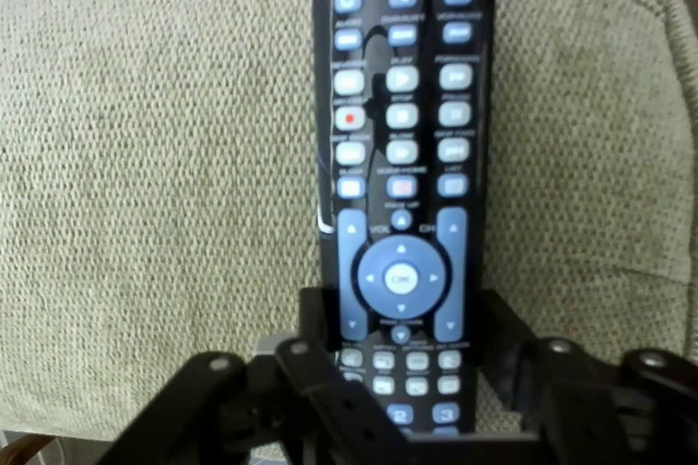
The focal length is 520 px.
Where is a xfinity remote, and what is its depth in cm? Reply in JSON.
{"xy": [402, 42], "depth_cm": 14.5}
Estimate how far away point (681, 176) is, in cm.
17.4
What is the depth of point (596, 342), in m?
0.183
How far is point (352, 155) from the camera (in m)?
0.153
